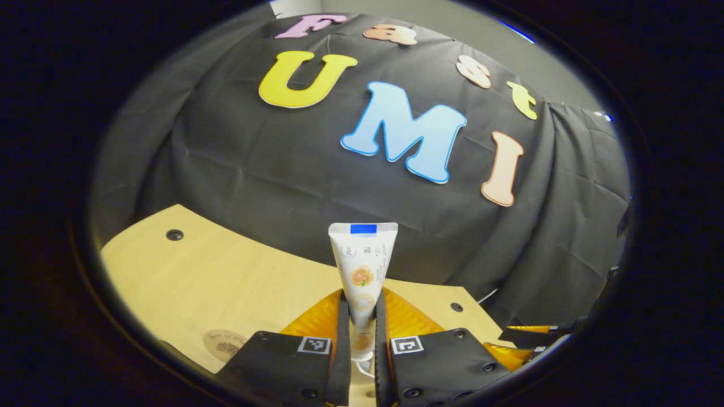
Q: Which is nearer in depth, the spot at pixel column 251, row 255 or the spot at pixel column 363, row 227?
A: spot at pixel column 363, row 227
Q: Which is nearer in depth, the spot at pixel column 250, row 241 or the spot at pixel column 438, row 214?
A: spot at pixel column 250, row 241
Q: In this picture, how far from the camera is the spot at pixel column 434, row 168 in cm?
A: 60.6
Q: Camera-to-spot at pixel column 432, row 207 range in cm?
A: 63.3
